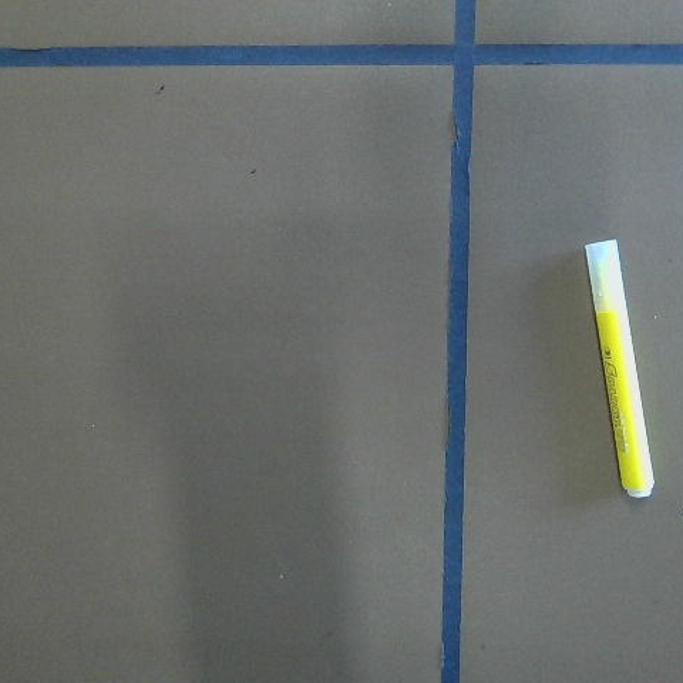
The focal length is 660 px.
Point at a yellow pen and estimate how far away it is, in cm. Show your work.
Position in the image: (619, 370)
Edges: (600, 241), (639, 497)
Size in pixels = √((639 - 600)² + (497 - 241)²) = 259 px
True size ≈ 13.4 cm
Distance from the camera = focal length × true size / size in pixels = 660 × 13.4 / 259 = 34.1 cm
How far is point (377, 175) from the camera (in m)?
0.344
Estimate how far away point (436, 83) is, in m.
0.340
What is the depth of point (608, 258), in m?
0.335
